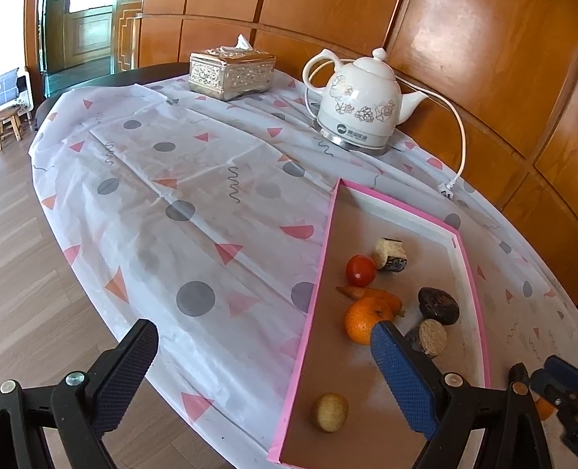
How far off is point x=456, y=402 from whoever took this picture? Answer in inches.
2.2 inches
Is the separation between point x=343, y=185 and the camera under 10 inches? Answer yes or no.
no
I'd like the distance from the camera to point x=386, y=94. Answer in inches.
16.0 inches
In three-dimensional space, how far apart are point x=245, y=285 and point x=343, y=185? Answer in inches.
7.1 inches
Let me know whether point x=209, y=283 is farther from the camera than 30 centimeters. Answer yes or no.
no
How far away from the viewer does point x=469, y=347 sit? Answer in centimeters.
22.2 centimeters
